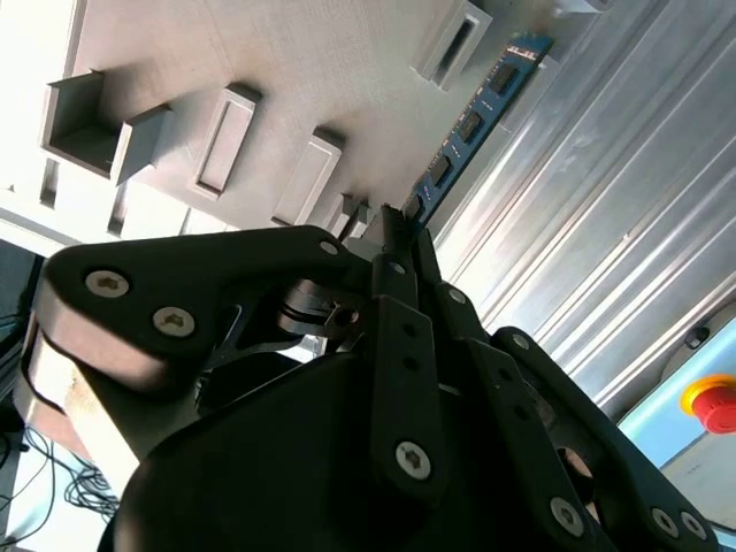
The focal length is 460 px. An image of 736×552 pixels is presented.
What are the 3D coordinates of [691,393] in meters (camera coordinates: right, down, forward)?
(0.208, 0.078, 0.288)

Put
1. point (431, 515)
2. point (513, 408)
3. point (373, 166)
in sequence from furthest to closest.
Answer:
point (373, 166) → point (513, 408) → point (431, 515)

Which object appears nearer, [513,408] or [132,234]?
[513,408]

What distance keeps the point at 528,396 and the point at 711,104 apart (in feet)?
0.762

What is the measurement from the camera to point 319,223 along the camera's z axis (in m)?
0.262

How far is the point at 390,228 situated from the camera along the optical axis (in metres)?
0.156

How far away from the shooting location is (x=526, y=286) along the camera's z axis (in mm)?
292

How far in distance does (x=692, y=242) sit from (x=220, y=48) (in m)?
0.289

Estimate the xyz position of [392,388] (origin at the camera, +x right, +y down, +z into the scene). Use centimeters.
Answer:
(0.5, 2.0, 7.9)

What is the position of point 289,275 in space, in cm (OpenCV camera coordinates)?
(-1.8, 0.1, 10.5)

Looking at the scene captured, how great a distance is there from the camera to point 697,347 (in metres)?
0.286

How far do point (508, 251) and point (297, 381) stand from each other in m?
0.225

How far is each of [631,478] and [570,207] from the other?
20.2cm

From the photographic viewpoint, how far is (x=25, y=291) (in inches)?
49.83

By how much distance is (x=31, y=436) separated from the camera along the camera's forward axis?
4.885 ft

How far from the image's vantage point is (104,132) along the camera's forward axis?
236 millimetres

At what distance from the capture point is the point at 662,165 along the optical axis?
25.0cm

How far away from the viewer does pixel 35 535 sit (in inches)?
59.78

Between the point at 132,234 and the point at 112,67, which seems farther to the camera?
the point at 132,234

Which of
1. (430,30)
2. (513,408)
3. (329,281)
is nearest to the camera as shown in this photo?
(513,408)

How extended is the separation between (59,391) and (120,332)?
0.022 meters

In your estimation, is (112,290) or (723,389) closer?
(112,290)

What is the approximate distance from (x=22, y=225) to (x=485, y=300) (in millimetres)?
293
